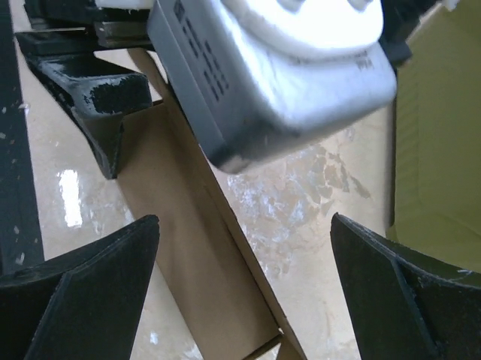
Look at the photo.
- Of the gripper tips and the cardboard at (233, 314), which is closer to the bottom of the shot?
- the cardboard at (233, 314)
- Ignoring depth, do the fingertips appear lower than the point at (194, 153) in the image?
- yes
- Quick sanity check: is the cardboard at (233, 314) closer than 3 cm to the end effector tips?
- no
